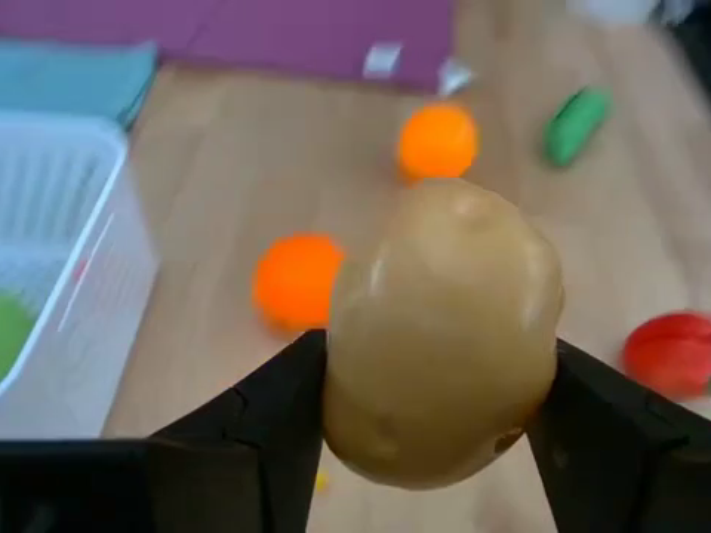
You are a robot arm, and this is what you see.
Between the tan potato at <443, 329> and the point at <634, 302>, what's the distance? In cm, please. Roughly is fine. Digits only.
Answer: 26
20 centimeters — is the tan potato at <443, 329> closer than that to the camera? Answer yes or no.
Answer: Yes
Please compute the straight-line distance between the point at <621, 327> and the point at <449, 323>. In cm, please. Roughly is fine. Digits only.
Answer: 24
